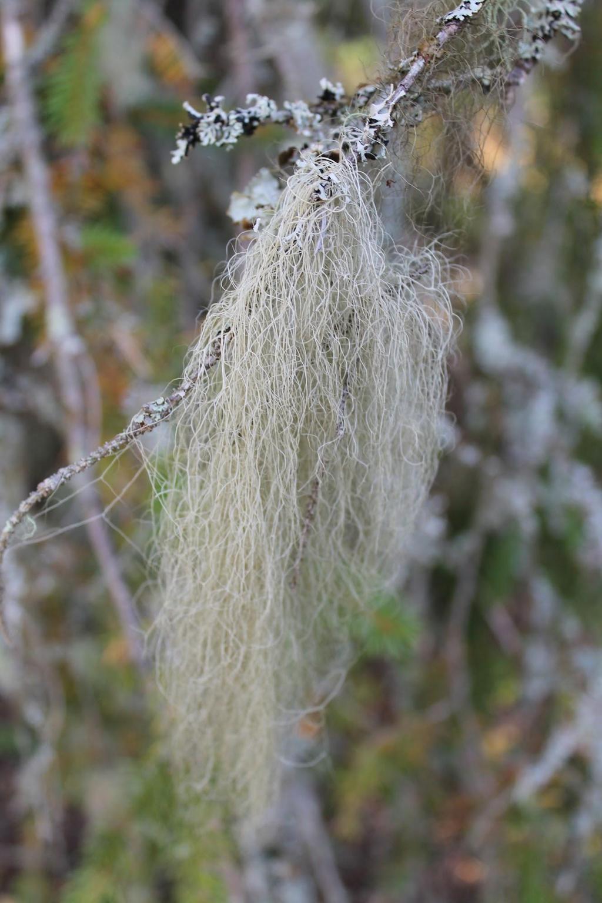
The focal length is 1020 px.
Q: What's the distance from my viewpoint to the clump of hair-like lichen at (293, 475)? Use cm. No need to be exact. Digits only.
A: 31
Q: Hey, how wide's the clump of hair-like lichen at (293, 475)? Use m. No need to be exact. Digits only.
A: 0.08
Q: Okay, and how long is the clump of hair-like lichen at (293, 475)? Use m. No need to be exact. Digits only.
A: 0.20
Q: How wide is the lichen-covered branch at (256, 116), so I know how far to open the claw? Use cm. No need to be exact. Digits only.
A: 1
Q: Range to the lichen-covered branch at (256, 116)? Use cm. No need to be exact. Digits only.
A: 32
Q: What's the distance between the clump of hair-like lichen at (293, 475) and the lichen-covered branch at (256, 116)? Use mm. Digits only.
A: 115
